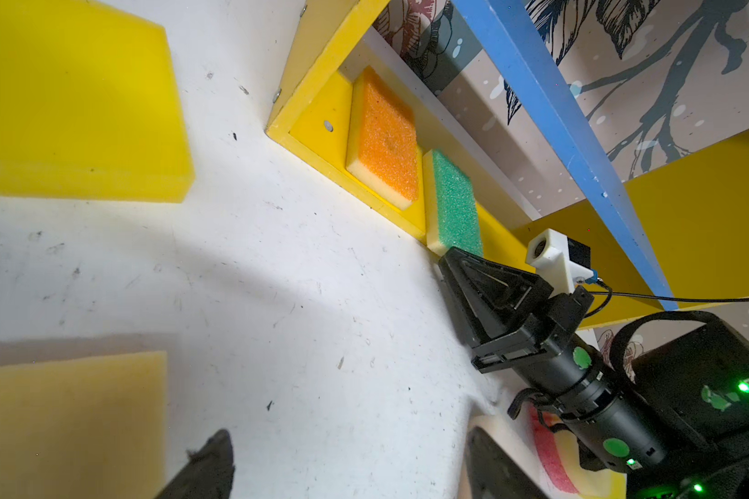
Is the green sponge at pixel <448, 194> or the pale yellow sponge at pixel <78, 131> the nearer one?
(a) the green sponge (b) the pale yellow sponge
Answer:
(b) the pale yellow sponge
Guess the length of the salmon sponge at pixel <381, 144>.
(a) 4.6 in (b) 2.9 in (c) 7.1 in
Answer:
(a) 4.6 in
